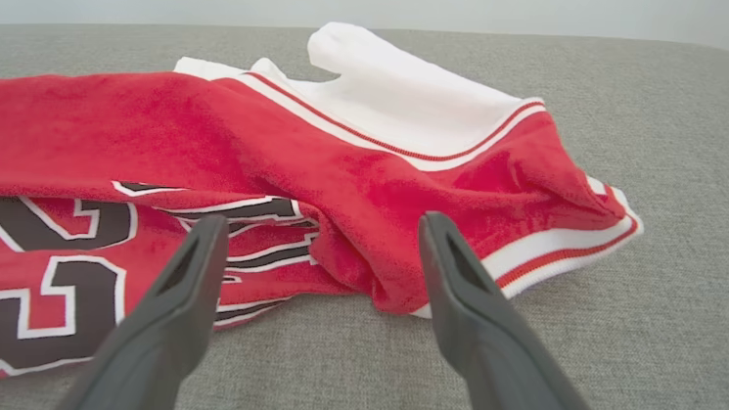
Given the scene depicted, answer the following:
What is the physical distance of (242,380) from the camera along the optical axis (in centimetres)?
16.3

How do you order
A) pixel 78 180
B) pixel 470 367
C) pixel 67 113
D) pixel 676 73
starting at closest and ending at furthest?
pixel 470 367 < pixel 78 180 < pixel 67 113 < pixel 676 73

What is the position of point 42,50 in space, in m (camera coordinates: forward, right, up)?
(0.354, -0.250, 0.120)

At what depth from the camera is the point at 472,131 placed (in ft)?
0.683

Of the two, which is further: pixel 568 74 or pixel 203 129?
pixel 568 74

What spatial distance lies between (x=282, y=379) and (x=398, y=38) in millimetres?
323

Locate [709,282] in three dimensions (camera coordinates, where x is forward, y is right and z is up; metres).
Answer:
(0.202, 0.144, -0.032)

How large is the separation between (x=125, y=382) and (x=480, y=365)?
0.055 m

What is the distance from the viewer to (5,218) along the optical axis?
179 millimetres

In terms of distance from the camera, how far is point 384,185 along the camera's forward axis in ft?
0.587

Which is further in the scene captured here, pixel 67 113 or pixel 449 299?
pixel 67 113

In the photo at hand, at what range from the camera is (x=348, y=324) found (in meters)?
0.181

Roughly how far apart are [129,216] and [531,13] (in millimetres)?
551

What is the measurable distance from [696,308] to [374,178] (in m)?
0.139

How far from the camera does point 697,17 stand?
582 mm

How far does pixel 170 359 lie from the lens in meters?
0.077

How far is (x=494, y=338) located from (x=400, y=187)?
0.334ft

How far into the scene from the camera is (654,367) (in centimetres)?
17.3

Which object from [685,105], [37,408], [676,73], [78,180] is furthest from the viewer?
[676,73]

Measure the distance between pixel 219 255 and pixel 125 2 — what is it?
62.2 cm

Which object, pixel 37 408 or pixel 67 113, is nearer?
pixel 37 408

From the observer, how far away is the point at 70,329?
15.1cm

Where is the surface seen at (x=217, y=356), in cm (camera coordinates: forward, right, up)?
(16.9, -5.3, -5.5)
